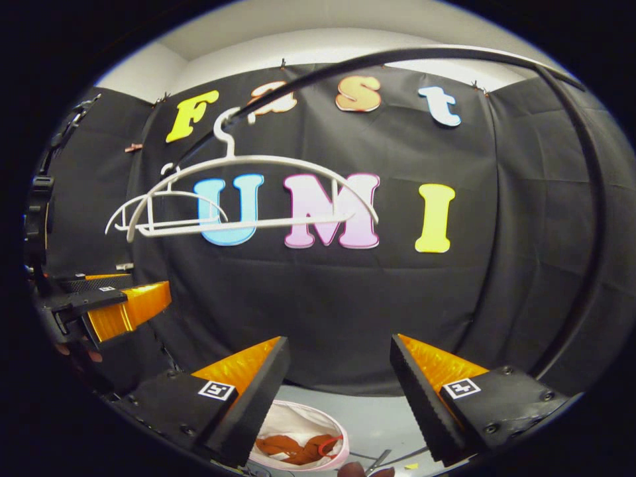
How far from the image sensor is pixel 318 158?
2.376 ft

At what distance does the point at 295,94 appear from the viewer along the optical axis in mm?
711

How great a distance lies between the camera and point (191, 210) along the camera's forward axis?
81.2 cm

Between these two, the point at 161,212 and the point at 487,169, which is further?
the point at 161,212

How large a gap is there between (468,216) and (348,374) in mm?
921

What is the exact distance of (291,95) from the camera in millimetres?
712

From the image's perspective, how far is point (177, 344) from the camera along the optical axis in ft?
2.797

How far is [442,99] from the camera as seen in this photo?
25.48 inches

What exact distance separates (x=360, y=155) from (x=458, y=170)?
1.351ft

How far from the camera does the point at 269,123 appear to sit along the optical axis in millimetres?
730

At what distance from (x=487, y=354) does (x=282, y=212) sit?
1.144m

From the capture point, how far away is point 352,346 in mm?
741

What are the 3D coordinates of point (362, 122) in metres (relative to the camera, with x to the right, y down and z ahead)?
(0.161, -0.512, 0.700)

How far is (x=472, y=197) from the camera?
682 millimetres

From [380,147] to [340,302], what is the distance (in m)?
0.669

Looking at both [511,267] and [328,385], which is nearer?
[511,267]

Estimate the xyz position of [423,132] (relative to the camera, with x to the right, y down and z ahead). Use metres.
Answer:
(0.409, -0.494, 0.679)

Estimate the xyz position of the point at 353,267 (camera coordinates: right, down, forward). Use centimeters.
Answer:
(12.3, 11.7, 72.5)

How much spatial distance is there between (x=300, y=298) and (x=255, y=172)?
55.9cm

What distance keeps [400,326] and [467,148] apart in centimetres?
90.2
